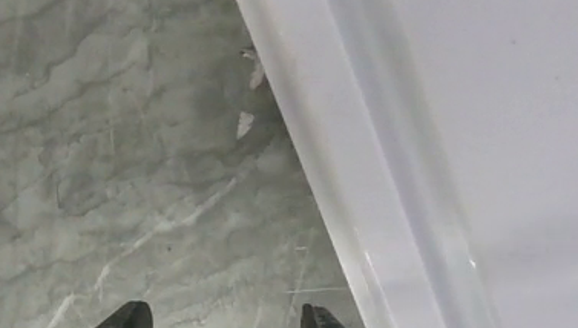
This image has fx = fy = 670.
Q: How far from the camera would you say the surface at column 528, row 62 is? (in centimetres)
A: 16.9 cm.
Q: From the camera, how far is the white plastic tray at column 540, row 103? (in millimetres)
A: 171 mm.
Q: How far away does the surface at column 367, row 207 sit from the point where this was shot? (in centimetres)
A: 17.6 cm.
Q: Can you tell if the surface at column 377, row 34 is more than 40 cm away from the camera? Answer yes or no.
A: No.
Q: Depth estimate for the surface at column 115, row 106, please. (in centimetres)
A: 18.4 cm.
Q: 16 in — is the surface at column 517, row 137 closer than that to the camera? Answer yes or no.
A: Yes.
